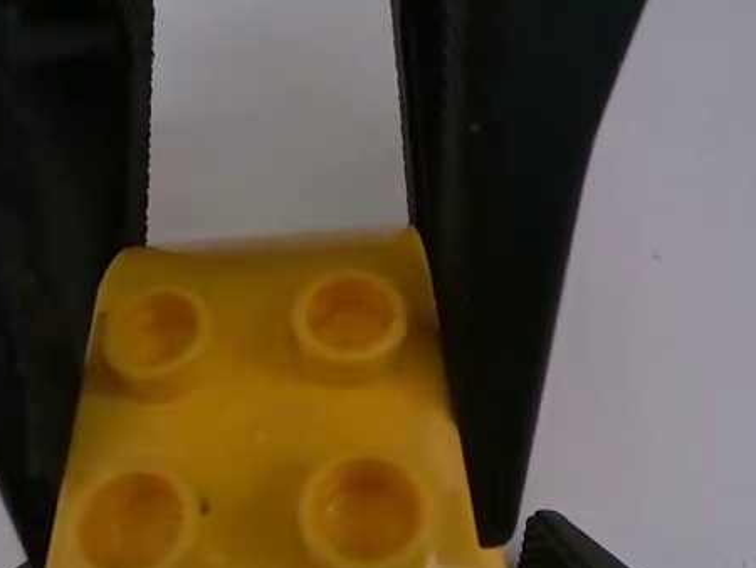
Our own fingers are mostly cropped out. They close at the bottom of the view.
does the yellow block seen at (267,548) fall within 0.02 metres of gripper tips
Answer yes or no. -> no
